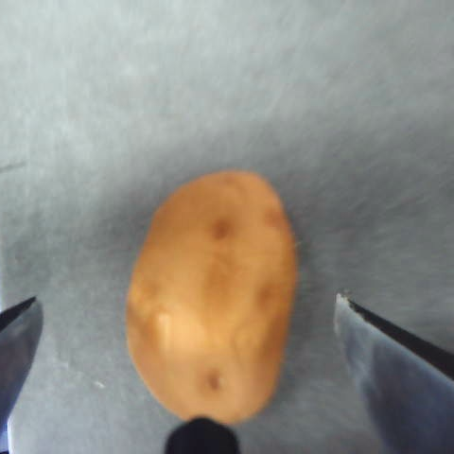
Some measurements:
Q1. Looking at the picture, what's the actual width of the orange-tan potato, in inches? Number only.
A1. 2.4

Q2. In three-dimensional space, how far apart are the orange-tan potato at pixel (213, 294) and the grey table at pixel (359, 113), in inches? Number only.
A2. 5.0

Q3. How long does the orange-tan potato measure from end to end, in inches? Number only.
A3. 3.7

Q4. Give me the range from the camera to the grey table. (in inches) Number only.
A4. 8.3

